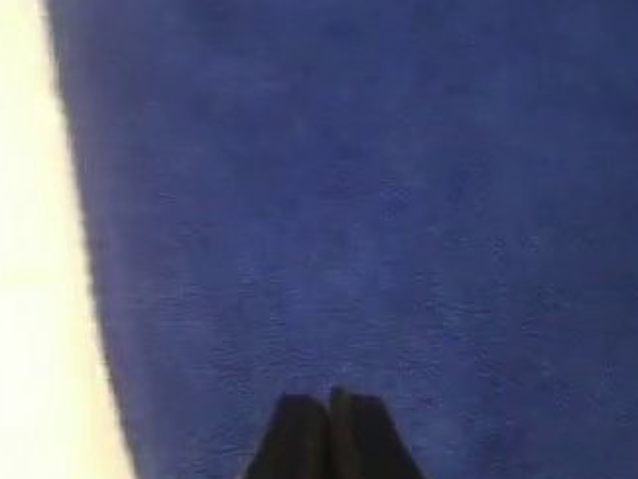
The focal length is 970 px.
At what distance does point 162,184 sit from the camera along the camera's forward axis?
207 millimetres

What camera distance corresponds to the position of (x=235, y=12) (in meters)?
0.205

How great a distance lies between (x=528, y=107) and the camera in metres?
0.207

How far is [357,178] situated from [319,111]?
0.016 m

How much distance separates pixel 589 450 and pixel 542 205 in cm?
5.3

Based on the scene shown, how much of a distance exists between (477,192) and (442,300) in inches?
0.96

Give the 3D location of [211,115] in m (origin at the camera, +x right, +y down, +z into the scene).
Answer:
(-0.023, -0.027, 0.207)

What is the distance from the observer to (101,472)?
210 mm

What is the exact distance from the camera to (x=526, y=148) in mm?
207

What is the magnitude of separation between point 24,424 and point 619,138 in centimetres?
14.1

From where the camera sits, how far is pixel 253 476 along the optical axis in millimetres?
95

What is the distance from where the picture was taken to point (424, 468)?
0.680 feet

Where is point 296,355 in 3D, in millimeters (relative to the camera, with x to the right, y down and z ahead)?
(-5, 25, 206)

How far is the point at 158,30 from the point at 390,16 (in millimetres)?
50

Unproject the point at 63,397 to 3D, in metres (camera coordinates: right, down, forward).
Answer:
(-0.055, 0.034, 0.211)

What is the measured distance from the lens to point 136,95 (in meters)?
0.207

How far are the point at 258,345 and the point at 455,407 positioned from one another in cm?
4.4

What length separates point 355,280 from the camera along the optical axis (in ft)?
0.680
